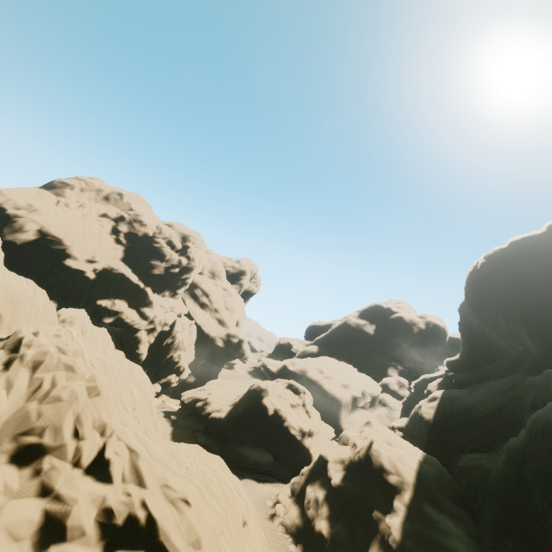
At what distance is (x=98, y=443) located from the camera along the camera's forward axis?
13.0m

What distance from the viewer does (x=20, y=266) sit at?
4231 cm

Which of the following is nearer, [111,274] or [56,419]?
[56,419]

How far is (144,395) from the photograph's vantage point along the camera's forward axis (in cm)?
2803

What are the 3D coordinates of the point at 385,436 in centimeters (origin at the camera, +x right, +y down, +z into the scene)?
(1276, 1881, 3228)

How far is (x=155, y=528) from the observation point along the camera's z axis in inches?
429

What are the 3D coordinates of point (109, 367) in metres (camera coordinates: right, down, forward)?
(-13.68, 7.57, 22.73)

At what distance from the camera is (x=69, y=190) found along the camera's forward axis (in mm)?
54156

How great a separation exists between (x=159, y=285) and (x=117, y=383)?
3997 cm

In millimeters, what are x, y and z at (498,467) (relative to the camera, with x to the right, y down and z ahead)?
(20645, 17839, 25656)

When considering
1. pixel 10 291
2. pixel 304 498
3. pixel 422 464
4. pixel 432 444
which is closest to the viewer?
pixel 10 291

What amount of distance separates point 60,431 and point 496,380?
50951 millimetres

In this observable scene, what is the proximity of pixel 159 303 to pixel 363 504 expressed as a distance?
4858 cm

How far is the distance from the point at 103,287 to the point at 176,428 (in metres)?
28.4

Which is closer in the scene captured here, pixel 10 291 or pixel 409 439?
pixel 10 291

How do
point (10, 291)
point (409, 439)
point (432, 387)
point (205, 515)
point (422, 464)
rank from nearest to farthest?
point (205, 515), point (10, 291), point (422, 464), point (409, 439), point (432, 387)

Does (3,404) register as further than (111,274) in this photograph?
No

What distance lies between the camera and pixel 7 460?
11.2 metres

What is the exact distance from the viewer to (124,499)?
36.9 feet

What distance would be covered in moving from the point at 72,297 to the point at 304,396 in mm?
43799

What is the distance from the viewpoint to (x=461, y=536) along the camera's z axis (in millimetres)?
23047

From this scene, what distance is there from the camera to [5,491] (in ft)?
34.8

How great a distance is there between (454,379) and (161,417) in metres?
51.5
